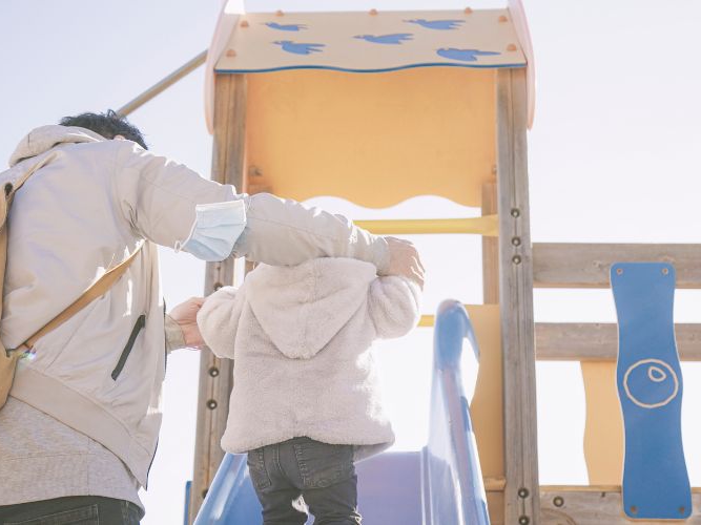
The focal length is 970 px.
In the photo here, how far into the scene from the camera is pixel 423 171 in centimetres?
554

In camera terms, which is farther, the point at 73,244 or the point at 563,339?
the point at 563,339

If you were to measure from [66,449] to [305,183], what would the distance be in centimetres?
407

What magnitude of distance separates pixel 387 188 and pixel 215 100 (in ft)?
4.91

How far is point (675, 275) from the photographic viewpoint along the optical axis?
4248 millimetres

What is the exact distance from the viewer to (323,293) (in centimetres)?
248

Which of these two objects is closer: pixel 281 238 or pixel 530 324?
pixel 281 238

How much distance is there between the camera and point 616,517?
3.91 m

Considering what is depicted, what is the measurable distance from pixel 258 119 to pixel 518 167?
1443 mm

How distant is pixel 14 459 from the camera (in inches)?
62.0

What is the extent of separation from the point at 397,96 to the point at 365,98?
17cm

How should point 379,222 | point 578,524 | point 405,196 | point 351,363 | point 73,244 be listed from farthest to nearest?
point 405,196, point 379,222, point 578,524, point 351,363, point 73,244

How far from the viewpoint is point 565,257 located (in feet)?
14.1

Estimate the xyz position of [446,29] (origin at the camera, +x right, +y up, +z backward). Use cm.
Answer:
(45, 110, -458)

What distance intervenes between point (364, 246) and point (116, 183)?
2.30 ft

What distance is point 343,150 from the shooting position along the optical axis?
213 inches

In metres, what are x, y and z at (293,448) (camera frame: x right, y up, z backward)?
(-0.14, -0.47, -2.43)

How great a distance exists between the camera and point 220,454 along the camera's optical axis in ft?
12.8

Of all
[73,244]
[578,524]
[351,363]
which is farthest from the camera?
[578,524]

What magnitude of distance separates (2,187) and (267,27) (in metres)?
3.03

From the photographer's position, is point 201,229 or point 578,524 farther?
point 578,524

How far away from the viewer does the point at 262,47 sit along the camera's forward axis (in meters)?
4.55

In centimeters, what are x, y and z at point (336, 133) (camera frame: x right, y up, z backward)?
(-7, 70, -525)
